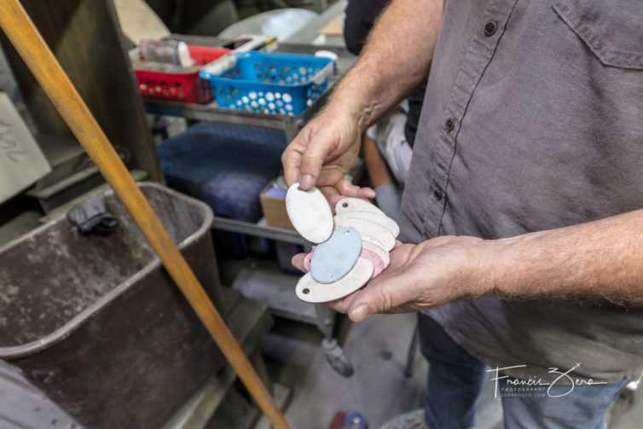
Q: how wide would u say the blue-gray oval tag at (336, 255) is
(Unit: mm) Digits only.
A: 53
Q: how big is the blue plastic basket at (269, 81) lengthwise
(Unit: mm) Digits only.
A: 250
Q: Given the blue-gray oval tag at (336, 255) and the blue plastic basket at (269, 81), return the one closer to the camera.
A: blue-gray oval tag
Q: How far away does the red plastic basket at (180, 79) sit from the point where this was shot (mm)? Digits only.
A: 1054
